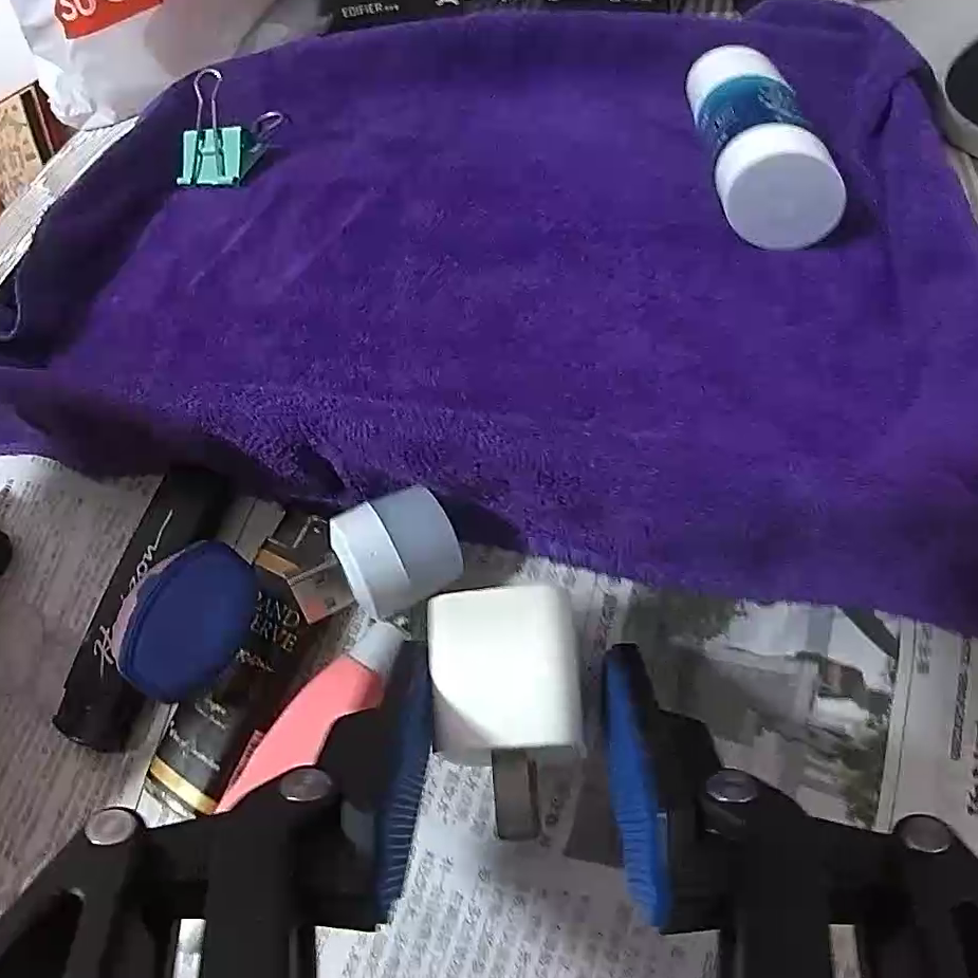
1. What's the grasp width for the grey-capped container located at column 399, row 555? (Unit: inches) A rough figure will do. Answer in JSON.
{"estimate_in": 1}
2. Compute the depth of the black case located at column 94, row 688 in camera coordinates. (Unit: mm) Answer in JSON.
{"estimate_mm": 129}
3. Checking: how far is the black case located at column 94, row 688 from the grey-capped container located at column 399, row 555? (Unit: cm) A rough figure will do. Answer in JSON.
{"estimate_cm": 9}
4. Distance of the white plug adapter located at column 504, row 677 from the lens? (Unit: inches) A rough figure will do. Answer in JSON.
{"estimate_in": 4}
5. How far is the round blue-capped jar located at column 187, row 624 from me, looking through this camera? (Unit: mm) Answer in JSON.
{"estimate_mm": 116}
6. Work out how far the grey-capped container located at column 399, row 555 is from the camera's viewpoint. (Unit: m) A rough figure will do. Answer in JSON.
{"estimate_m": 0.12}
